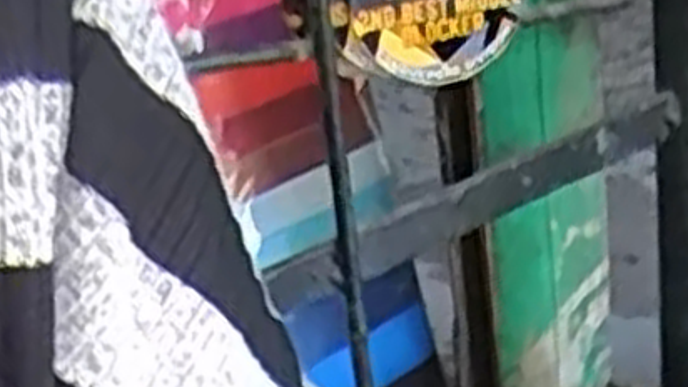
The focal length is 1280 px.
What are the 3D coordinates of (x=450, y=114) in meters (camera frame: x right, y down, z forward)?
(0.061, -0.046, 0.730)

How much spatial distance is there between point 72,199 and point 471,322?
1.888ft

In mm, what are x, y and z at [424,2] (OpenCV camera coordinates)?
(33, -77, 512)

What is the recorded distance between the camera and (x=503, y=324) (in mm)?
765

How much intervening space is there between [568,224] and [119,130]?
57.4 centimetres

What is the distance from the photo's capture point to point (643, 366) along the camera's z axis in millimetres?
1008

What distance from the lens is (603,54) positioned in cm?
71.0

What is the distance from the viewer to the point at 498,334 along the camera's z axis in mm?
764

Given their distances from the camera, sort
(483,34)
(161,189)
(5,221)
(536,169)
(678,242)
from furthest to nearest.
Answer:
(678,242) → (536,169) → (483,34) → (161,189) → (5,221)

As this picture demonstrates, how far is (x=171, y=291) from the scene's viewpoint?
24.5 centimetres

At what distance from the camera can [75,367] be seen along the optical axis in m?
0.227

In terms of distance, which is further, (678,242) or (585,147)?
(678,242)

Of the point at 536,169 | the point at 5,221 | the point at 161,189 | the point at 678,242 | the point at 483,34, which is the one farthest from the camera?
the point at 678,242

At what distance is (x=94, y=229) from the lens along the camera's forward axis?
224 mm

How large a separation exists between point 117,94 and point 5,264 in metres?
0.040

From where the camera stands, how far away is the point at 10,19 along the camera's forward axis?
21.3 cm

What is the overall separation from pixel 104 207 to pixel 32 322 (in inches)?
0.91

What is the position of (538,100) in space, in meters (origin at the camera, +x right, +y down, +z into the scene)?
(0.113, -0.054, 0.739)

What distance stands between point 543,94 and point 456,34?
224mm

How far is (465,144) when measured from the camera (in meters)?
0.721

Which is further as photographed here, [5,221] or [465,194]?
[465,194]

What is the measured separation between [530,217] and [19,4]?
564mm

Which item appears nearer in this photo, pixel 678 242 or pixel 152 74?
pixel 152 74
